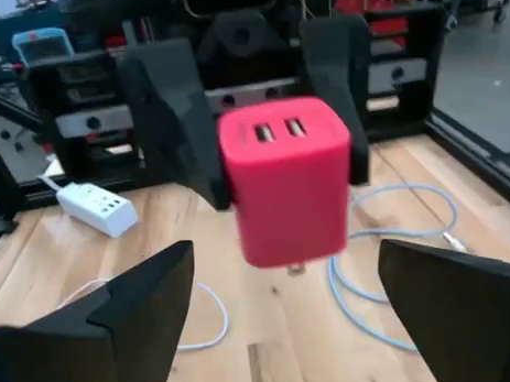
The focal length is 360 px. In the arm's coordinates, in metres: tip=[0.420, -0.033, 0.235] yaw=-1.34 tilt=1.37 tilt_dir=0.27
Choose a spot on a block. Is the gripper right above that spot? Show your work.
Block: pixel (285, 191)
Where the gripper would land: (285, 252)
Offset right in the picture ≈ 0.003 m
Offset up in the picture ≈ -0.006 m (as if seen from straight overhead; perspective puts the point's pixel above the landing spot)
Picture right, in the arm's axes = (cos(yaw), sin(yaw)) = (cos(-1.34), sin(-1.34)) = (0.229, -0.973)
Picture up, in the arm's axes = (-sin(yaw), cos(yaw)) = (0.973, 0.229)
Move = offset right × picture right + offset up × picture up = 0.003 × (0.229, -0.973) + (-0.006) × (0.973, 0.229) = (-0.005, -0.004) m
Goal = tip + move = (0.420, -0.033) + (-0.005, -0.004) = (0.415, -0.037) m
Length of the move = √((-0.005)² + (-0.004)²) = 0.006 m
Lined up (within 0.02 m)? 0.006 < 0.02, so yes
